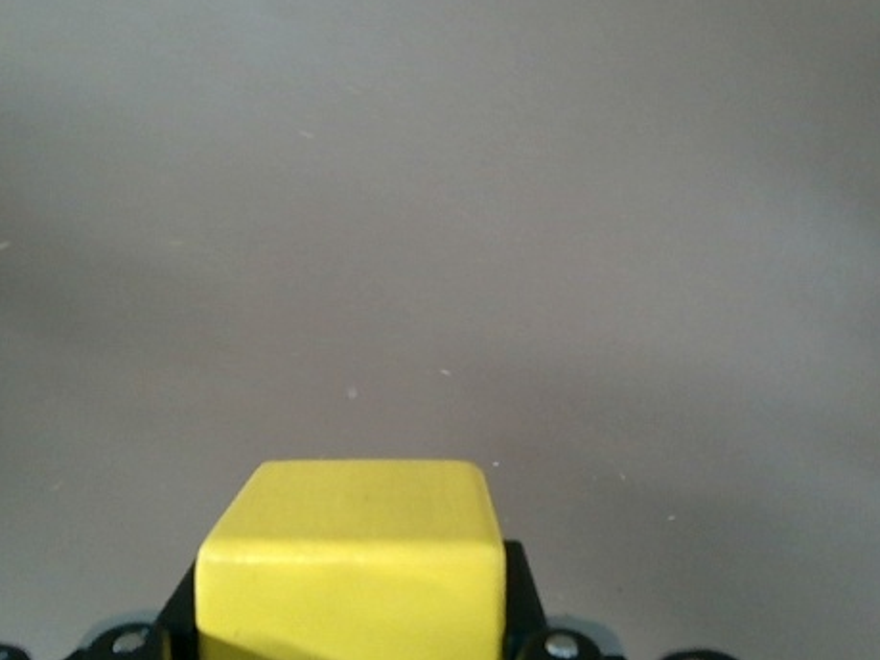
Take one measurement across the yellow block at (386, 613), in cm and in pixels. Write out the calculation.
True span ≈ 5.0 cm
Edges: (198, 613), (503, 613)
Span in the image = 503 - 198 = 305 px
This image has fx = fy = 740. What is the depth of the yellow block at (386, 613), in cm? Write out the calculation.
Depth = focal length × true span / span in the image = 740 × 5.0 / 305 = 12.1 cm
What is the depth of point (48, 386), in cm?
42.7
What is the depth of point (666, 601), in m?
0.417
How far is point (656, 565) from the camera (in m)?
0.414
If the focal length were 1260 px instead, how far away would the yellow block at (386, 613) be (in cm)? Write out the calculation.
Depth = focal length × true span / span in the image = 1260 × 5.0 / 305 = 20.7 cm
